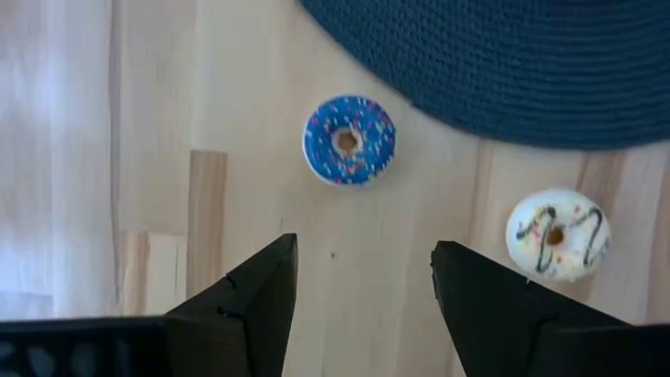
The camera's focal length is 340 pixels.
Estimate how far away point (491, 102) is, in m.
0.179
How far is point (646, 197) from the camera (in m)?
0.181
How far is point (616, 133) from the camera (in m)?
0.176
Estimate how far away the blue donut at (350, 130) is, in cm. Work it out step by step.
Real span ≈ 4.6 cm
Edges: (304, 140), (395, 140)
Apparent span = 395 - 304 = 91 px
Depth = focal length * real span / apparent span = 340 * 4.6 / 91 = 17.2 cm
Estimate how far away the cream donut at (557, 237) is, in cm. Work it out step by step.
Real span ≈ 4.6 cm
Edges: (547, 277), (569, 190)
Apparent span = sqrt((569 - 547)^2 + (277 - 190)^2) = 90 px
Depth = focal length * real span / apparent span = 340 * 4.6 / 90 = 17.4 cm
